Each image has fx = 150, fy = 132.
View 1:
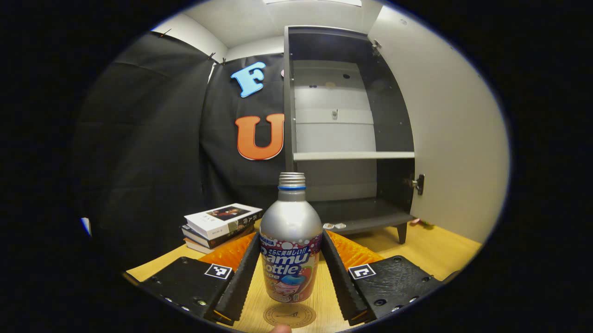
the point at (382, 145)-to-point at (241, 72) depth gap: 0.33 m.
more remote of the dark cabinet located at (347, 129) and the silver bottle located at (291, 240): The dark cabinet.
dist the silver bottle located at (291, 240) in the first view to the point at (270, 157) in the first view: 0.66 m.
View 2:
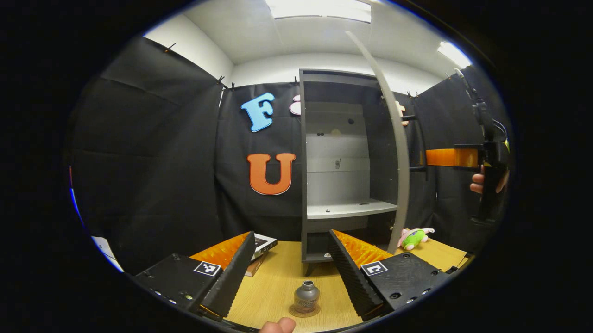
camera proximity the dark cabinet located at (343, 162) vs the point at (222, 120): The dark cabinet located at (343, 162).
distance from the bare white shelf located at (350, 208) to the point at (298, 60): 2.12 m.
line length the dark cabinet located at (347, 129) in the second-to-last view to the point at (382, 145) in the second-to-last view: 0.15 m.
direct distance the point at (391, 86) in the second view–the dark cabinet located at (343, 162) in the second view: 1.51 m.
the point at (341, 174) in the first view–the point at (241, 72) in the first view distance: 1.02 m.
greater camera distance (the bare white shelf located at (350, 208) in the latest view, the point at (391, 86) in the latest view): The point at (391, 86) in the latest view.
